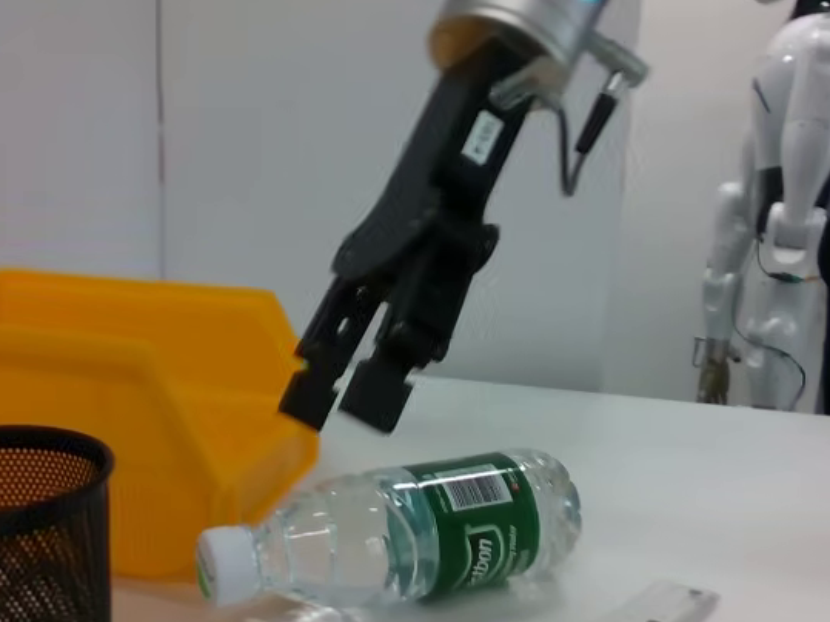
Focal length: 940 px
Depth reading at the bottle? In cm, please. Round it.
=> 40cm
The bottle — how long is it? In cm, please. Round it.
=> 18cm
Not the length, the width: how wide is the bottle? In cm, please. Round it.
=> 6cm
